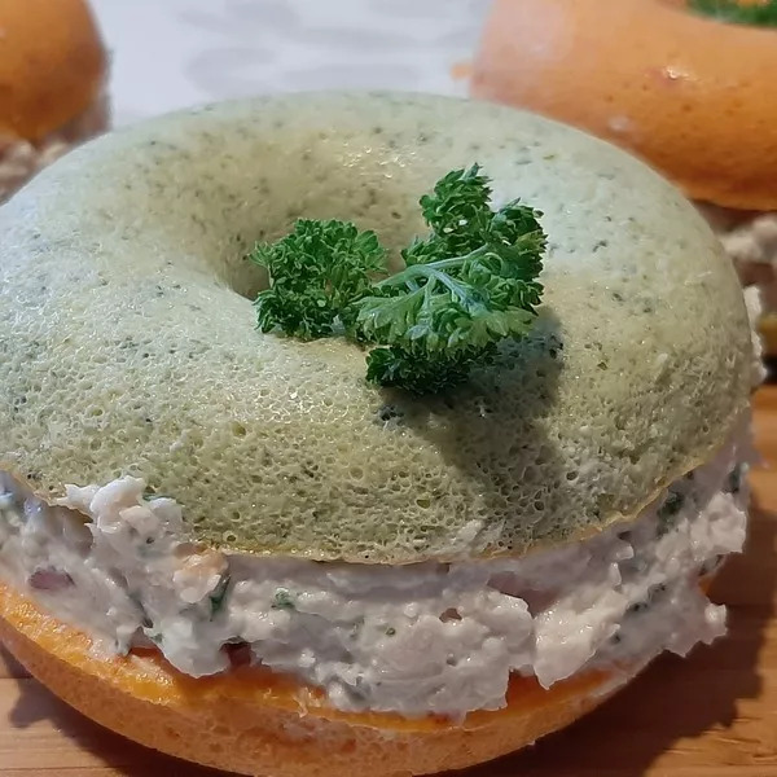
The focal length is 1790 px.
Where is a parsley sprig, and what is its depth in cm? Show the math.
Location: (420, 297)
Edges: (257, 307), (541, 266)
Span in pixels = √((541 - 257)² + (307 - 266)²) = 287 px
Physical span ≈ 3.3 cm
Distance = focal length × physical span / span in pixels = 1790 × 3.3 / 287 = 20.6 cm
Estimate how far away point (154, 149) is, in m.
0.26
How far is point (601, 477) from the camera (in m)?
0.21
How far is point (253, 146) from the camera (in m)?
0.27
